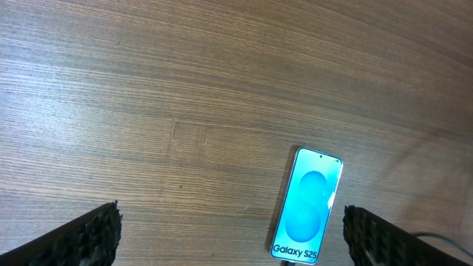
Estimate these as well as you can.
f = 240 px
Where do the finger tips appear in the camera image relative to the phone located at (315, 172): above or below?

below

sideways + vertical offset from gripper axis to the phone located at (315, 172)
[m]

right: 0.104 m / down: 0.113 m

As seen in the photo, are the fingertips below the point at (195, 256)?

no

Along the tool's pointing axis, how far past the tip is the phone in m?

0.191 m

